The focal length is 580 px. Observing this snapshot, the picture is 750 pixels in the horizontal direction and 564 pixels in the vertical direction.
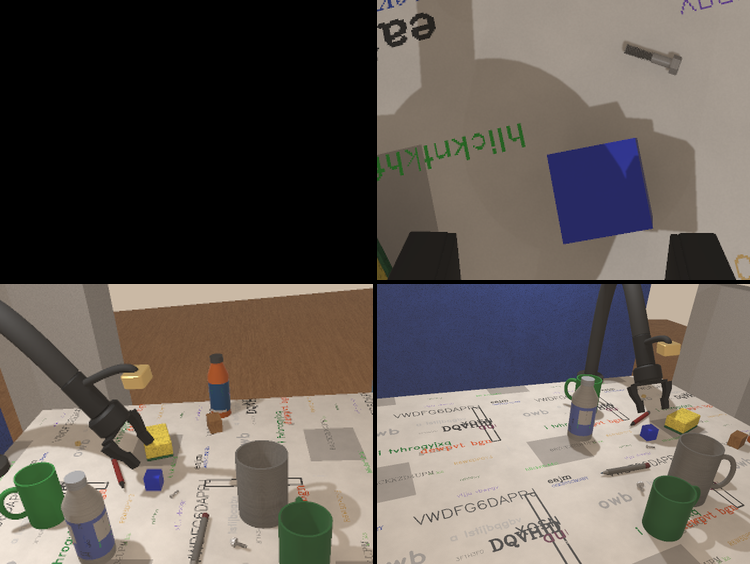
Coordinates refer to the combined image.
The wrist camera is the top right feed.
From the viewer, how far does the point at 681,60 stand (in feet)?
0.681

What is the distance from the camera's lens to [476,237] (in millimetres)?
225

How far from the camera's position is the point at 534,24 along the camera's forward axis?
221mm

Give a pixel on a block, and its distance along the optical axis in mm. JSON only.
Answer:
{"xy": [600, 190], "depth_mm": 188}

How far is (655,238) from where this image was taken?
8.46 inches

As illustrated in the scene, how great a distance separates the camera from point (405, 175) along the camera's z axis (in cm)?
22.9

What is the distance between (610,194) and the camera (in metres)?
0.188

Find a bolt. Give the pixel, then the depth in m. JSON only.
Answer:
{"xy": [656, 58], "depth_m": 0.209}

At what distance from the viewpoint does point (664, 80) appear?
21.4cm
